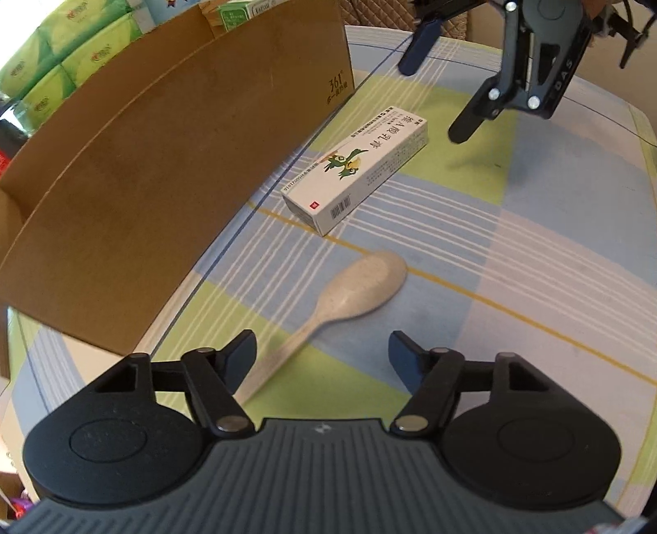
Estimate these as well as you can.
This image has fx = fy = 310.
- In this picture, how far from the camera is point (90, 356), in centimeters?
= 20.3
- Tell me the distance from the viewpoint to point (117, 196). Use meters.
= 0.141
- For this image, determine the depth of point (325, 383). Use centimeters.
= 16.6
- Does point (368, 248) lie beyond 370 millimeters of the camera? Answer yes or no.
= No
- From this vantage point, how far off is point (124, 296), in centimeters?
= 17.4
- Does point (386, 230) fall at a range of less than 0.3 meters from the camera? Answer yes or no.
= Yes
